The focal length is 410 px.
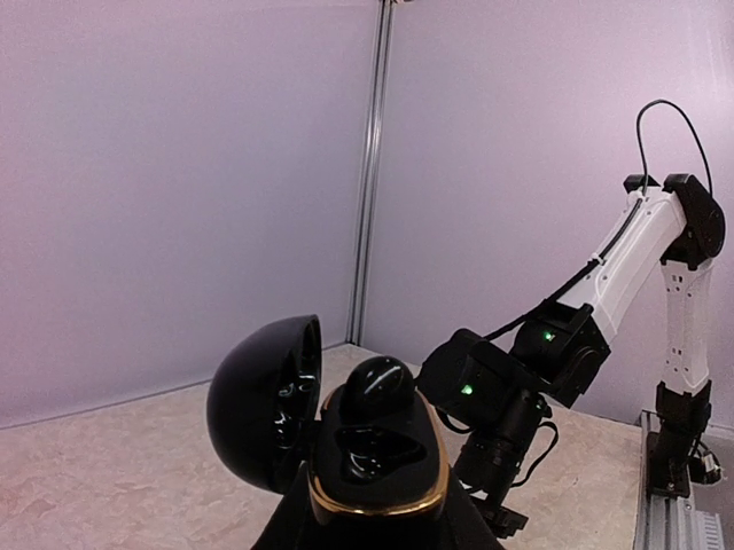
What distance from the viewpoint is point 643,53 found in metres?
0.606

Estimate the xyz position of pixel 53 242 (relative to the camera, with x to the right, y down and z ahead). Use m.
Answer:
(-0.457, -0.049, 0.463)

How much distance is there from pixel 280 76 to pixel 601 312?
2.370 ft

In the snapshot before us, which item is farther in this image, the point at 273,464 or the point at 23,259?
the point at 23,259

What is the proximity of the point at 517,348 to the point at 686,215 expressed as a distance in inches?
9.99

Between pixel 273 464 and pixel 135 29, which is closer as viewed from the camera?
pixel 273 464

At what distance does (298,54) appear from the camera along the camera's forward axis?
2.519ft

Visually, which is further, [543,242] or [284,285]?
[284,285]

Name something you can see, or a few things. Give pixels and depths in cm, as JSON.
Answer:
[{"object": "black charging case", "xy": [373, 454], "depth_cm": 6.8}]

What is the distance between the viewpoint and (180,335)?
66.8 centimetres

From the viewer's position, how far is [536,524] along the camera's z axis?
0.379m

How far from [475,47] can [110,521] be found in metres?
1.080

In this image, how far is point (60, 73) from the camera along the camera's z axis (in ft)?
1.354

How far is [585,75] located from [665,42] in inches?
7.97

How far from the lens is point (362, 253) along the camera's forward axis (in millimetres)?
1046

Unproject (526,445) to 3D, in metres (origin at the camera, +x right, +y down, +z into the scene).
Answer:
(0.139, 0.148, 0.315)

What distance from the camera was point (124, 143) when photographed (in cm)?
52.7

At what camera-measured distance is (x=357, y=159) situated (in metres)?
0.987
